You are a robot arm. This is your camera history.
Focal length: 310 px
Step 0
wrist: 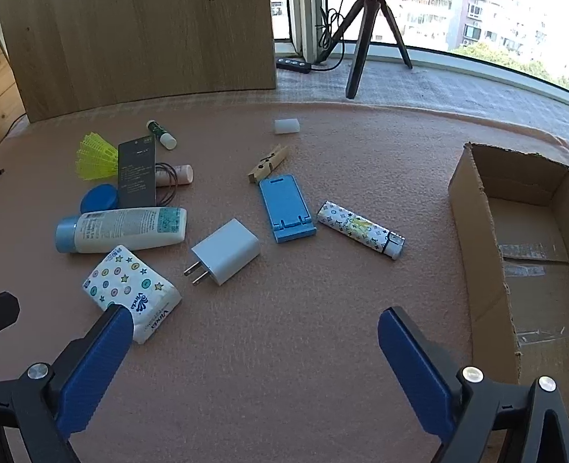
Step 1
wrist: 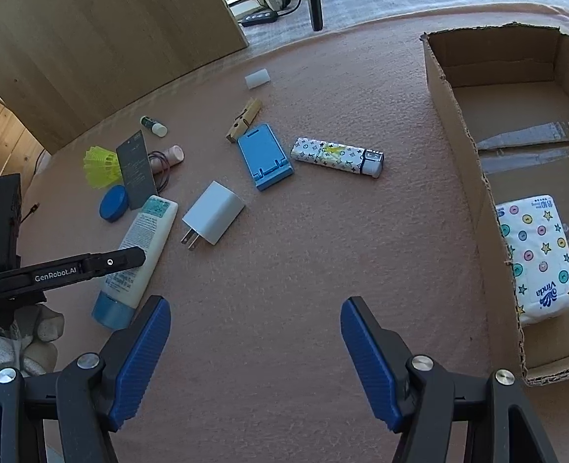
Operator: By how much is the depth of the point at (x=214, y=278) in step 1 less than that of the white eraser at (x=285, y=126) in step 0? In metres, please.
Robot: 0.102 m
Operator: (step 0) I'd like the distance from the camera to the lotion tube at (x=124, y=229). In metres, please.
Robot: 0.252 m
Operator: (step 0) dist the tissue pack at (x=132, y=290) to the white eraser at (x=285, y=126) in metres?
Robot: 0.254 m
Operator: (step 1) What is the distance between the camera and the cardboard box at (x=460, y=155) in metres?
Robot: 0.188 m
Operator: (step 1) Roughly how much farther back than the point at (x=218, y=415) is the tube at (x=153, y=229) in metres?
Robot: 0.081 m
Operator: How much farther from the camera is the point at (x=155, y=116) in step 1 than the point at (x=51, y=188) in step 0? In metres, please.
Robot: 0.083 m
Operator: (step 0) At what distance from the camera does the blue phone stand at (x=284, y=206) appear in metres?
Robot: 0.286 m
